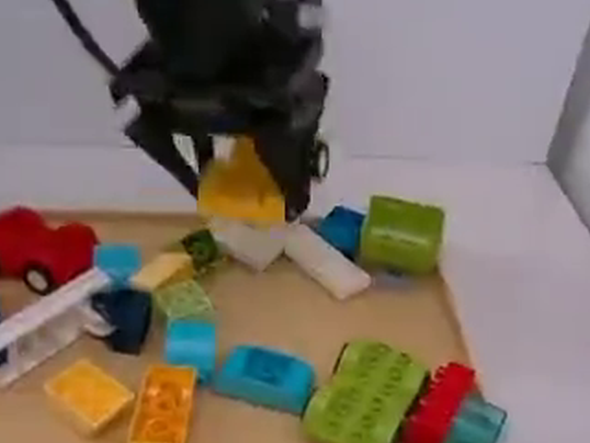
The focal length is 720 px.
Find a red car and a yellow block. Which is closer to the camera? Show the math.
Red car: pixel (13, 241), depth ≈ 53.8 cm
Yellow block: pixel (83, 392), depth ≈ 44.3 cm
Comparison: 44.3 < 53.8
Closer to the camera: yellow block
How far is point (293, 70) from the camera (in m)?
0.363
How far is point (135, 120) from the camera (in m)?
0.397
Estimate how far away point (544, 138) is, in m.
0.769
